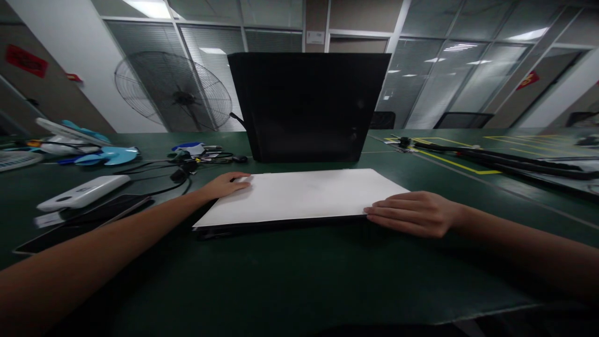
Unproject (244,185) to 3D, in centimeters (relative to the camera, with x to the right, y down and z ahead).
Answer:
(-15.4, 6.2, 38.8)

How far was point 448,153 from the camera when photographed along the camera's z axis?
0.718 metres

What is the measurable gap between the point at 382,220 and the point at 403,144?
77.5 centimetres

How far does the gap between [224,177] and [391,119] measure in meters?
2.339

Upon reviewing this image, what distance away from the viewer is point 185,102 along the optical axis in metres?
1.439

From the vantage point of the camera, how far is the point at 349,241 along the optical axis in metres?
0.247

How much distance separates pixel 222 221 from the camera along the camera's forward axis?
0.837ft

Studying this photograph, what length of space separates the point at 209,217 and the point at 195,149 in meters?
0.543

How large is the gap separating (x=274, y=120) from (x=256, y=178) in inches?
9.73

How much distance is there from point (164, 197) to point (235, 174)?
0.193 meters

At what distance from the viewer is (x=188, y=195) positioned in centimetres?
30.6

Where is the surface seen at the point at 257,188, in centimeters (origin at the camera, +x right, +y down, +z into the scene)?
(-11.9, 7.4, 38.4)

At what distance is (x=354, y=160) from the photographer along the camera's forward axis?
600 mm

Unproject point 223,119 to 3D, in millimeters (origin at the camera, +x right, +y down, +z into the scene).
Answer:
(-1541, -1243, 2843)

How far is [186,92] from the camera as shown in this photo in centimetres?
142.8

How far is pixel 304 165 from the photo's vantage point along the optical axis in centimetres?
59.9

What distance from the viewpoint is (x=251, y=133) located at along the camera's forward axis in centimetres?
50.3

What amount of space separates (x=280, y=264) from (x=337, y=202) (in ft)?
0.565
